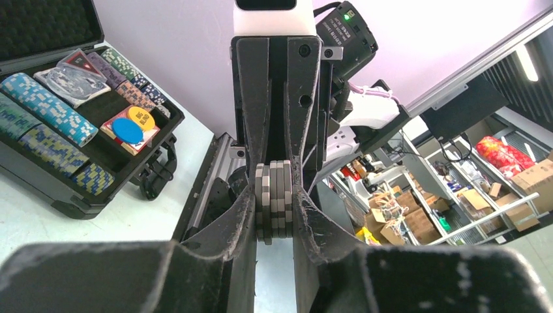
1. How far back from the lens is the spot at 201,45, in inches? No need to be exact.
28 inches
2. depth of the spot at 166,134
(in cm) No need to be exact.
55 centimeters
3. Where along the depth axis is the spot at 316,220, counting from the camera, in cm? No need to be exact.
9 centimeters
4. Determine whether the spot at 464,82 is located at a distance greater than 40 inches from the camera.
No
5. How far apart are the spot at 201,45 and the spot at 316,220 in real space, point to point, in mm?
727 millimeters
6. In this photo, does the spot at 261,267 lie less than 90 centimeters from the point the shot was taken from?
Yes
